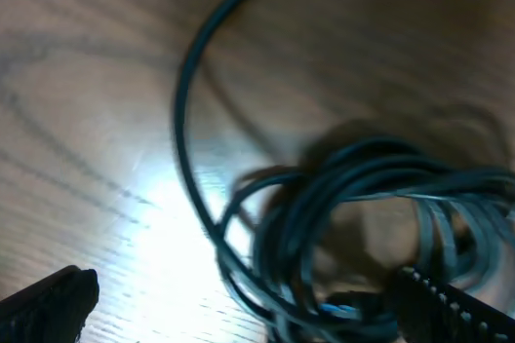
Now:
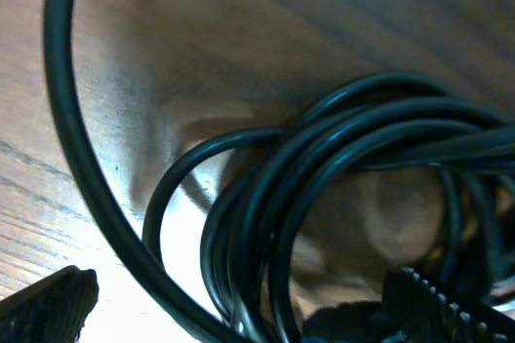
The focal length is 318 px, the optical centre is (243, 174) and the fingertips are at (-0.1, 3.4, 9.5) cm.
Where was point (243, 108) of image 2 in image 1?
[277, 160]
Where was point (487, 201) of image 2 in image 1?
[447, 221]
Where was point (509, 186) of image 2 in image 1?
[461, 211]
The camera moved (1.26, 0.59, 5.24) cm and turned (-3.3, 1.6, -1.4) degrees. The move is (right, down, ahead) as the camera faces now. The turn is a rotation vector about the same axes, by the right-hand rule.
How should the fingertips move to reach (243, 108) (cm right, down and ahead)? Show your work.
Same point in image 1: (277, 160)
Lens distortion: small
Corrected for the turn = (277, 160) rotated by (3.3, -1.6, 1.4) degrees = (269, 142)
Parallax in y = 142 - 108 = 34 px
Pixels from centre = 142 - 174 = -32 px
Depth = (focal length · move down - pixels from centre · move ahead) / parallax = (318 · 0.59 - (-32) · 5.24) / 34 = (187.62 - (-167.68)) / 34 = 355.3 / 34 = 10.5 cm
Right of the camera = (x - centre x) · depth / focal length = (243 - 243) · 10.5 / 318 = 0.0 cm
Down from the camera = (y - centre y) · depth / focal length = (108 - 174) · 10.5 / 318 = -2.2 cm
Offset = (right, down, depth) - fingertips = (0.0, -2.2, 10.5) - (-0.1, 3.4, 9.5) = (0.1, -5.6, 1.0) cm
Between the fingers? no
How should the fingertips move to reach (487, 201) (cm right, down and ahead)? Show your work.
Same point in image 1: (447, 221)
Lens distortion: small
Corrected for the turn = (447, 221) rotated by (3.3, -1.6, 1.4) degrees = (432, 207)
Parallax in x = 432 - 487 = -55 px
Pixels from centre = 432 - 243 = 189 px
Depth = (focal length · move right - pixels from centre · move ahead) / parallax = (318 · 1.26 - 189 · 5.24) / (-55) = (400.68 - 990.36) / (-55) = -589.68 / (-55) = 10.7 cm
Right of the camera = (x - centre x) · depth / focal length = (487 - 243) · 10.7 / 318 = 8.2 cm
Down from the camera = (y - centre y) · depth / focal length = (201 - 174) · 10.7 / 318 = 0.9 cm
Offset = (right, down, depth) - fingertips = (8.2, 0.9, 10.7) - (-0.1, 3.4, 9.5) = (8.3, -2.5, 1.2) cm
Between the fingers? no
